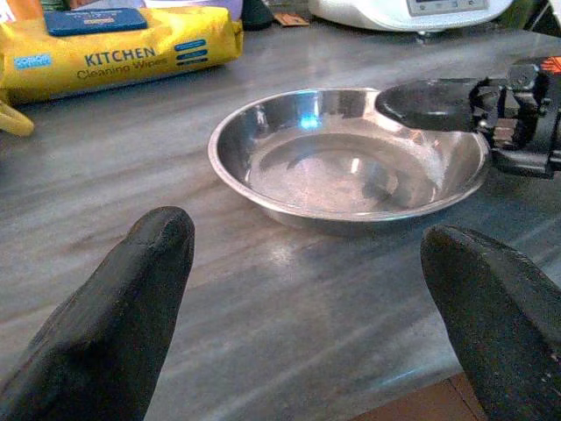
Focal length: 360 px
Looking at this photo, would you say pixel <532, 246> is nearer to the camera than pixel <80, 164>? Format: JSON
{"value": true}
Measure pixel <432, 142> to pixel <540, 139>, straight line. I need it in cm. Format: JSON
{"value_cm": 6.6}
Can you estimate how far pixel <82, 184> is from pixel <80, 164> in cm? Format: JSON
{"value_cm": 2.9}
Please report how much more distance separates the camera from pixel <401, 197> than from pixel <540, 139>. I need it in cm. Format: JSON
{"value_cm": 3.5}
How far back from the lens is pixel <432, 142> in cm? Format: JSON
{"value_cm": 23.8}
Less than 50 cm between the lens and pixel <82, 184>? Format: JSON
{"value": true}
Estimate the real-world distance between pixel <532, 246> and pixel <368, 153>. I need it in cm. Format: JSON
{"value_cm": 11.1}
What's the distance from my viewpoint to pixel <368, 153> in cm? Format: JSON
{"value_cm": 24.8}
